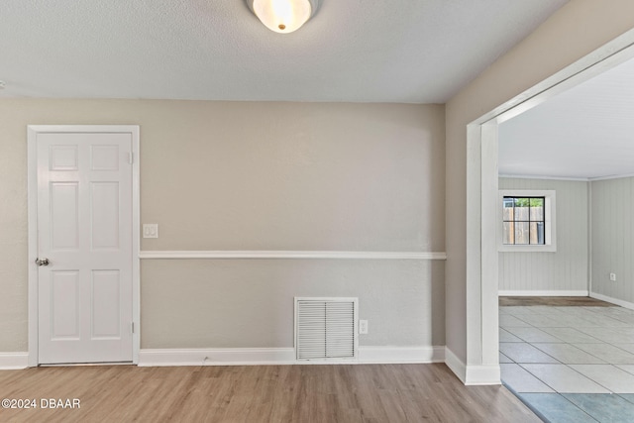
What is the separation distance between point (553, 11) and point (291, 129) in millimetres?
1945

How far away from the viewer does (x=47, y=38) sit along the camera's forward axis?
1.85 metres

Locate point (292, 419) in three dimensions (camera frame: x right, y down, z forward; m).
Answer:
(-0.16, 1.37, 2.10)

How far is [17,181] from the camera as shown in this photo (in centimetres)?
280

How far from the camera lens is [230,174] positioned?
289cm

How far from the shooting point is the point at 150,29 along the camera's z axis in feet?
5.80

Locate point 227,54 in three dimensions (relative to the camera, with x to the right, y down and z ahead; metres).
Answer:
(-0.57, -1.00, 2.05)

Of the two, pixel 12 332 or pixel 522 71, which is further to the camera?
pixel 12 332

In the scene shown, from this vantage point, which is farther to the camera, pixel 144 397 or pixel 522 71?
pixel 144 397

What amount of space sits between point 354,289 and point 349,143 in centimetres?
134

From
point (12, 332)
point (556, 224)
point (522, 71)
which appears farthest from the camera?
point (556, 224)

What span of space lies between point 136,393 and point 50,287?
4.19 ft

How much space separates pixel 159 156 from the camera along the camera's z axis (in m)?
2.87

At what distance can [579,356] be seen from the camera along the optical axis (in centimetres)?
322

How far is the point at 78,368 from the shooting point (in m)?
2.77

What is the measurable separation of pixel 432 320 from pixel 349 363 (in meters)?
0.85

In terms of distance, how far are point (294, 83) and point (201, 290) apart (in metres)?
1.95

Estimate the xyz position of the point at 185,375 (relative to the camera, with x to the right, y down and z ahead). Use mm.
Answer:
(-1088, 1363, 2654)

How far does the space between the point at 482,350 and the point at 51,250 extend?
375 centimetres

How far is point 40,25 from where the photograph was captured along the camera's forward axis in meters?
1.73

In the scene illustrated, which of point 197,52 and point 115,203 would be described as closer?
point 197,52

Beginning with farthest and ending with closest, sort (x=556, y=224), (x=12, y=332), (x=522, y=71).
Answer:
(x=556, y=224)
(x=12, y=332)
(x=522, y=71)

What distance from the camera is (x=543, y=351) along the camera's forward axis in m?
3.33
